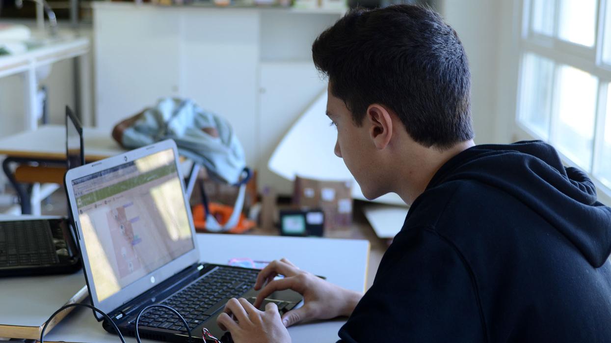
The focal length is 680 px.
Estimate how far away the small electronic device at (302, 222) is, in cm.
390.2
